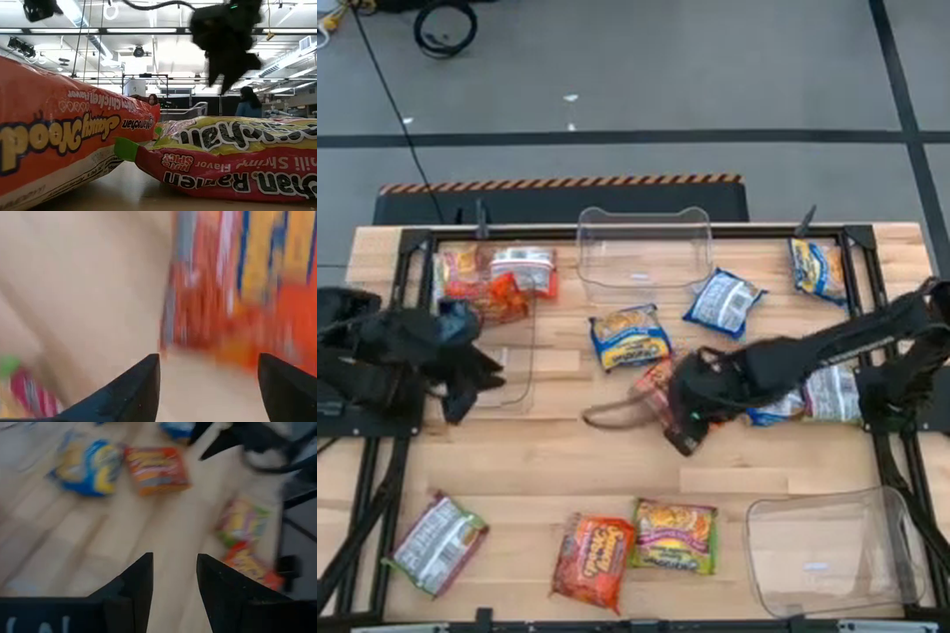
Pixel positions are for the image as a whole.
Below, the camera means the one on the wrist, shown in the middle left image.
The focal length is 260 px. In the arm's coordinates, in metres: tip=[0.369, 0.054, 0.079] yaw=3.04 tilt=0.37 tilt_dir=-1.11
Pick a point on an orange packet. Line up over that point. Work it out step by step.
Orange packet: pixel (254, 268)
Where the gripper would land: (223, 342)
Offset right in the picture: about 0.019 m
Offset up in the picture: about 0.045 m
Picture right, in the arm's axes = (cos(yaw), sin(yaw)) = (cos(3.04), sin(3.04)) = (-0.995, 0.101)
Picture up, in the arm's axes = (-sin(yaw), cos(yaw)) = (-0.101, -0.995)
Move = offset right * picture right + offset up * picture up = 0.019 * (-0.995, 0.101) + 0.045 * (-0.101, -0.995) = (-0.023, -0.043) m
Goal = tip + move = (0.369, 0.054) + (-0.023, -0.043) = (0.346, 0.011) m
Length of the move = sqrt((-0.023)^2 + (-0.043)^2) = 0.049 m
Lined up already (within 0.02 m)? 0.049 >= 0.02, so no
